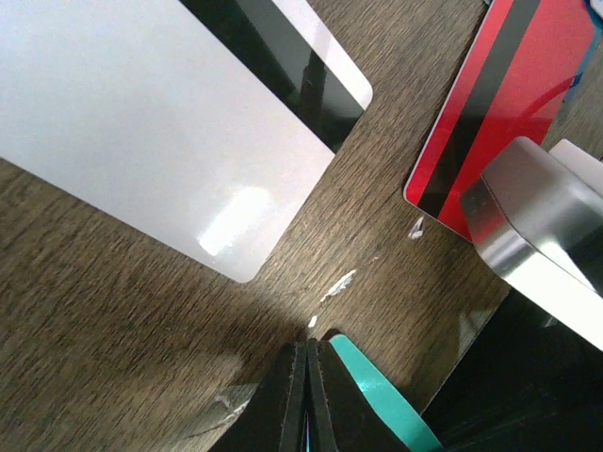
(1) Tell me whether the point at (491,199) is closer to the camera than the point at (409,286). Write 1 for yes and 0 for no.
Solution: 1
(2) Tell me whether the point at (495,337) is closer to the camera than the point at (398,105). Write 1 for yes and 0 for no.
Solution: 0
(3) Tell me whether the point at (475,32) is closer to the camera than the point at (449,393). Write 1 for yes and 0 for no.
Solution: 1
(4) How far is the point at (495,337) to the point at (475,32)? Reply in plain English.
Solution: I get 11.5 cm.
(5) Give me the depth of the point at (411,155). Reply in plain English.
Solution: Somewhere near 9.9 cm.
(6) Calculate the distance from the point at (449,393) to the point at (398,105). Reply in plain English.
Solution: Straight line: 11.0 cm.
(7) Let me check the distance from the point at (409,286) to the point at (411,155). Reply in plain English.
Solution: Roughly 4.1 cm in a straight line.
